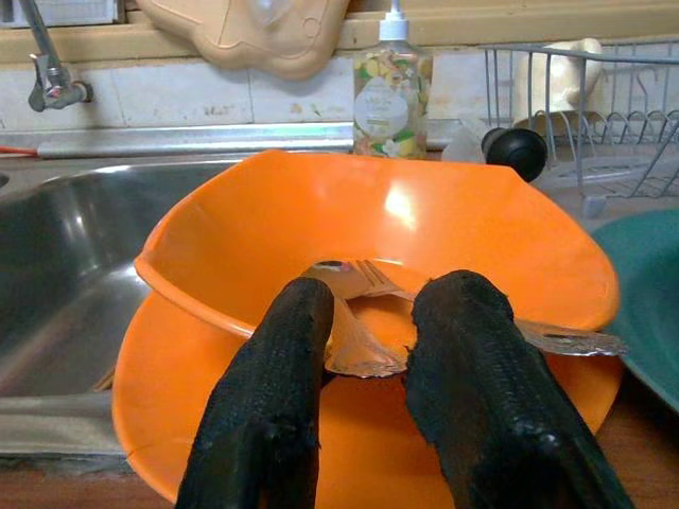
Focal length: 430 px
From the camera, how far is the point at (477,279)? Give it in cm. Number only.
Answer: 9.2
Determine whether the point at (387,118) or the point at (660,233) is closer to the camera.
Answer: point at (660,233)
Judging by depth only, is the point at (415,364) nearer to the viewer than the point at (175,296)?
Answer: yes
distance camera the point at (219,263)
Give it in cm. Number only.
Answer: 20.6
How far away from the viewer does the point at (672,374) sit? Give it in cm. Number only.
Answer: 17.3
